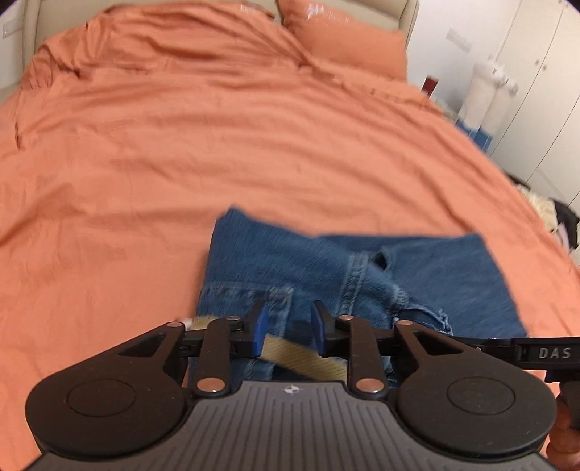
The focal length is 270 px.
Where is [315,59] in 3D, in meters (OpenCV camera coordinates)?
(0.083, -0.633, 0.784)

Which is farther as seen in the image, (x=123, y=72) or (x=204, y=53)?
(x=204, y=53)

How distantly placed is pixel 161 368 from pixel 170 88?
1.923 ft

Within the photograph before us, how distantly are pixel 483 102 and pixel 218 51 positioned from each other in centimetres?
166.2

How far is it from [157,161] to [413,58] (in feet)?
5.690

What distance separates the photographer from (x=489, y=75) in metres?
1.124

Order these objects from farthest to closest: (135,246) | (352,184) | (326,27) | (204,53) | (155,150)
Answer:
(326,27) → (204,53) → (352,184) → (155,150) → (135,246)

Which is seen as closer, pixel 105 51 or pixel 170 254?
pixel 170 254

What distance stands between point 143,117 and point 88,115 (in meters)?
0.124

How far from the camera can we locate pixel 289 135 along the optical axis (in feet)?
1.442

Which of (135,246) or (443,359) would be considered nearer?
(443,359)

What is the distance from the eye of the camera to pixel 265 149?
1.301 ft

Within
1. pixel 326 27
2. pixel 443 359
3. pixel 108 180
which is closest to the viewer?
pixel 443 359

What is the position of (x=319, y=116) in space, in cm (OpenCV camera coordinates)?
(5.9, -26.6, 52.5)

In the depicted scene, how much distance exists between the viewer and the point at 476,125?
140.8cm

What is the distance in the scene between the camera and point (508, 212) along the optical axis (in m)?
0.517

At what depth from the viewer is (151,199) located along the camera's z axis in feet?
0.904

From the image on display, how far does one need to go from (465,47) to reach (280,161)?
83.28 inches

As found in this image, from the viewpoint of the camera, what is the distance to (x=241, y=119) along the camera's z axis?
0.439 meters

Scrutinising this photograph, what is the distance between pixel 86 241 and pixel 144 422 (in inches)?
10.01

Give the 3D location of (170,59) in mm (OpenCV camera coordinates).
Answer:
(-341, -512, 574)

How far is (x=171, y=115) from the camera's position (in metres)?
0.400

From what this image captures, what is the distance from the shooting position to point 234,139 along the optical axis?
397 mm
